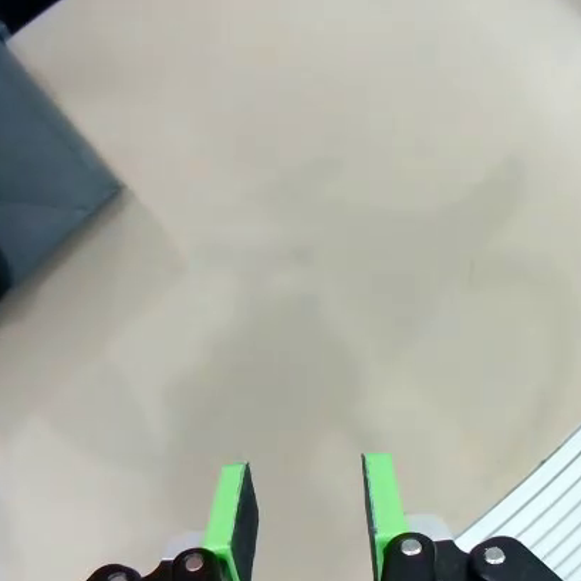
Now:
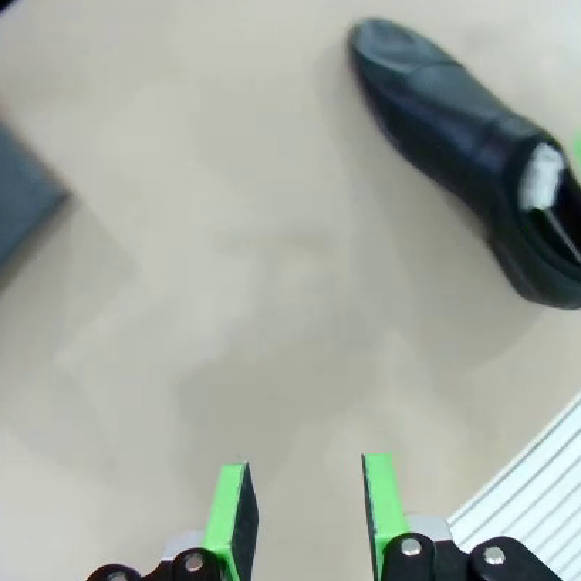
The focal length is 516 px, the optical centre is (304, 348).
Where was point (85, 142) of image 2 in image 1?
[140, 139]
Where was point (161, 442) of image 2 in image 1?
[196, 436]
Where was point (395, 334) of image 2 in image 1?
[426, 344]
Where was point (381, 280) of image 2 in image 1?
[416, 293]
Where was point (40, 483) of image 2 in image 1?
[69, 470]
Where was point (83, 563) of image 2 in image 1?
[105, 552]
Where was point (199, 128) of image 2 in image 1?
[253, 135]
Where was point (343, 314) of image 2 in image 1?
[379, 323]
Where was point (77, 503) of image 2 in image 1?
[105, 492]
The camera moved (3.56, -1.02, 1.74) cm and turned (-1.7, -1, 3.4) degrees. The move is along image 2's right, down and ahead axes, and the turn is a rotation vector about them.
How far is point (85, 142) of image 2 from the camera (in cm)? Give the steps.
Match in image 1: (140, 139)
Lens distortion: too large to triangulate
Estimated depth ≈ 35.3 cm
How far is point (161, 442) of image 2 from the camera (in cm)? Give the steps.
Match in image 1: (196, 436)
Lens distortion: too large to triangulate
Estimated depth ≈ 38.2 cm
